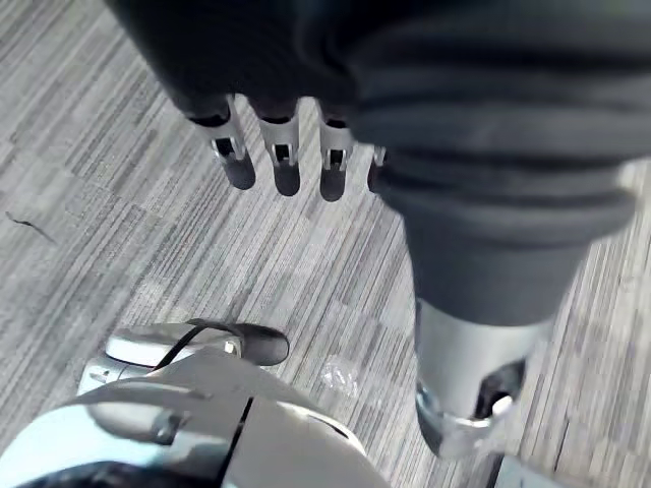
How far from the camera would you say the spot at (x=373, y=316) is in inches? Approximately 24 inches.
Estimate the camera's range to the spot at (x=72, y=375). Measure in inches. Approximately 19 inches.
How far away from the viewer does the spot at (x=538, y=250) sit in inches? Approximately 4 inches.
